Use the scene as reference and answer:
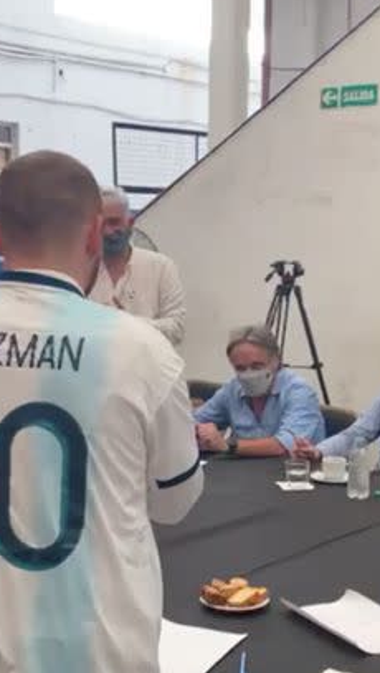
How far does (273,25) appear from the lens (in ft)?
25.7

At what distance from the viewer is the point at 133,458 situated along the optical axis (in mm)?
1488

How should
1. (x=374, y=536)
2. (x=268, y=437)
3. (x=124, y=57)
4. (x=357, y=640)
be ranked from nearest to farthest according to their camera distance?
(x=357, y=640), (x=374, y=536), (x=268, y=437), (x=124, y=57)

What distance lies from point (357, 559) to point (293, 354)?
352 centimetres

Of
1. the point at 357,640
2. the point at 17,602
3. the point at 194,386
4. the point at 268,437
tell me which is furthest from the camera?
the point at 194,386

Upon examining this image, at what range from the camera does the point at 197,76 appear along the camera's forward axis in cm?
1197

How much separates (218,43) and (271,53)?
1690 millimetres

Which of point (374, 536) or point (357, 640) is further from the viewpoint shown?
point (374, 536)

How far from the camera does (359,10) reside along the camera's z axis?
24.4ft

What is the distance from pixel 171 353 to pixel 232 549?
1.12 meters

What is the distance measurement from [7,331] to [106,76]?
9899 mm

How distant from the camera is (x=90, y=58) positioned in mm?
10798

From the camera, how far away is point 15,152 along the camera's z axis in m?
10.4

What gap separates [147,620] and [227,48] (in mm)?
5157

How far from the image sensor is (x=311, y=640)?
195 centimetres

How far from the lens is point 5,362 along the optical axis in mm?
1476

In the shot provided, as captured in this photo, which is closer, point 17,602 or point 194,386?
point 17,602

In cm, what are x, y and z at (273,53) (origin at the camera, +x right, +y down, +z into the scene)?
(60, -200, 783)

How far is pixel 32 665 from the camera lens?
4.67 ft

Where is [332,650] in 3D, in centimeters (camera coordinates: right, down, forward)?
(26, 57, 191)

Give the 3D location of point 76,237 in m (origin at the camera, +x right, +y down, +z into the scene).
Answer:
(-0.16, -0.14, 1.55)

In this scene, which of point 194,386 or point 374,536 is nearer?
point 374,536

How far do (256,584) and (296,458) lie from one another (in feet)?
3.69
